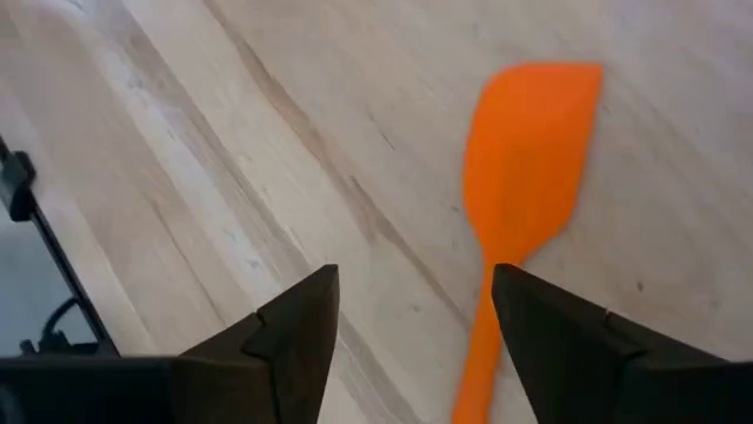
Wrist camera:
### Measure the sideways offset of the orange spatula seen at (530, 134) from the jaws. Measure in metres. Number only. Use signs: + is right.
0.042

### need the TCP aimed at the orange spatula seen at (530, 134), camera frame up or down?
up

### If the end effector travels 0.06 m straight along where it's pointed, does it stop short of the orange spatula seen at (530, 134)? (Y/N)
N

